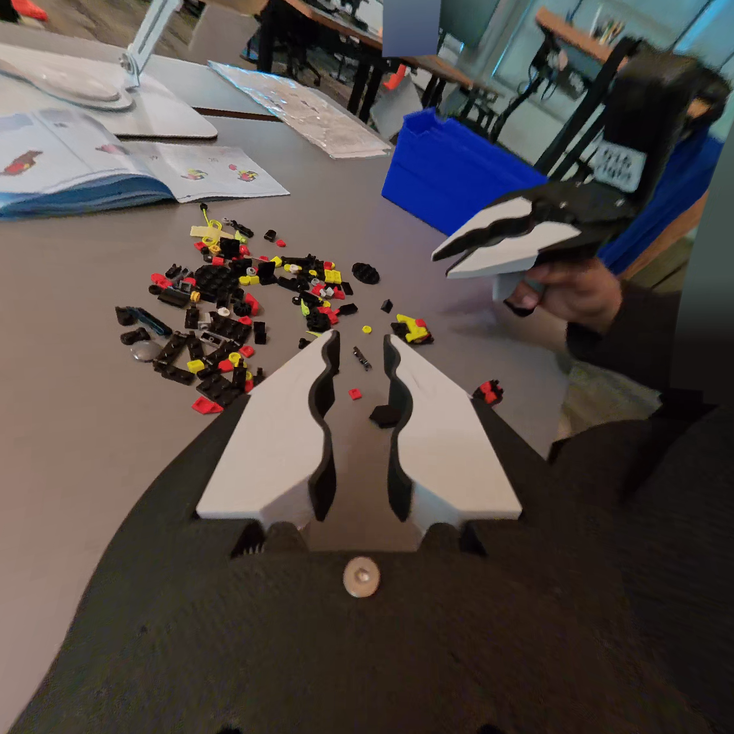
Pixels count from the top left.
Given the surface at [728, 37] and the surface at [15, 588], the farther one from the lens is the surface at [728, 37].
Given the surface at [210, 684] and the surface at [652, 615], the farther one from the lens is the surface at [652, 615].
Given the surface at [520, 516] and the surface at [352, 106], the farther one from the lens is the surface at [352, 106].
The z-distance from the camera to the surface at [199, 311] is twenty-two centimetres.
